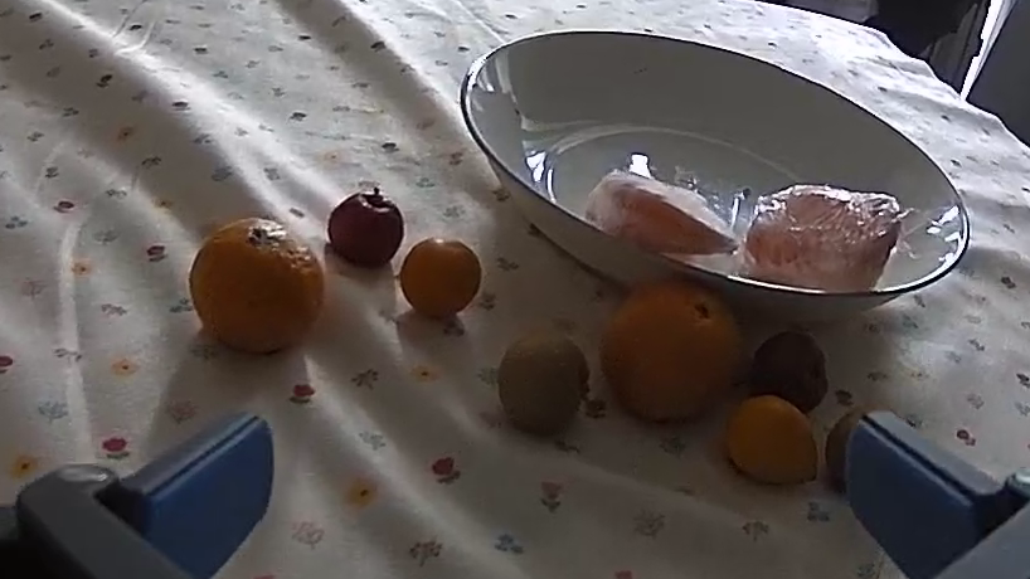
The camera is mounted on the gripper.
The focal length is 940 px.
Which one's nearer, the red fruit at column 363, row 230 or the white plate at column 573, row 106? The red fruit.
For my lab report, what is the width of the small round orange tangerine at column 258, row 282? 3.9 centimetres.
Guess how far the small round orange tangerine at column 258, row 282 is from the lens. 24.9 centimetres.
